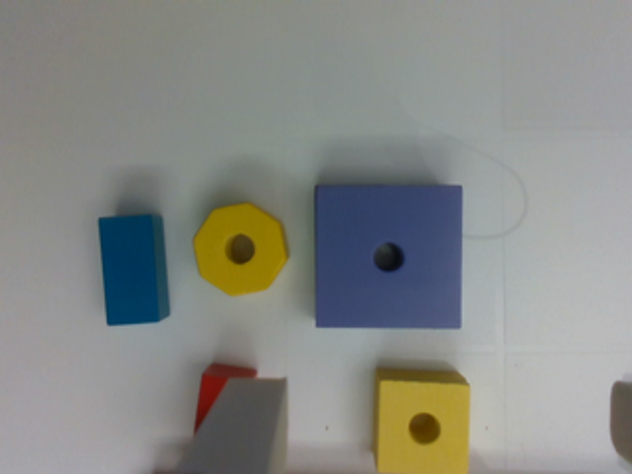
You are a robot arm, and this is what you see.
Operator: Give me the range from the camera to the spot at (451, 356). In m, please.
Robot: 0.361 meters
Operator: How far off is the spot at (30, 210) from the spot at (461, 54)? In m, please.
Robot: 0.271 meters
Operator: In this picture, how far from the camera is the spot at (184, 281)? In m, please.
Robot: 0.363 meters
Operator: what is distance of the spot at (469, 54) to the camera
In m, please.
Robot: 0.358 meters
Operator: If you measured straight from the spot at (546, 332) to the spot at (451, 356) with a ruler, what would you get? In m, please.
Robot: 0.057 meters
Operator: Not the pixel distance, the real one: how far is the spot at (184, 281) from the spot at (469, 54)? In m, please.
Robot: 0.215 meters
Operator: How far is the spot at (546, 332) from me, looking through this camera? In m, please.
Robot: 0.360 meters
